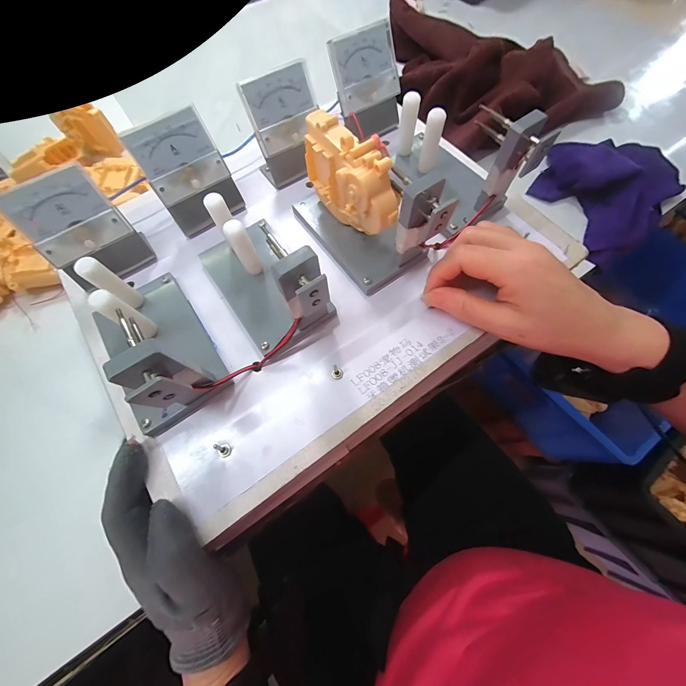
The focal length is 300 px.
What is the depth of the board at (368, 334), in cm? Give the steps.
Edges: (152, 494), (531, 204)
True span: about 37.7 cm
Span in the image = sqrt((531 - 152)^2 + (494 - 204)^2) = 477 px
Depth = focal length * true span / span in the image = 300 * 37.7 / 477 = 23.7 cm
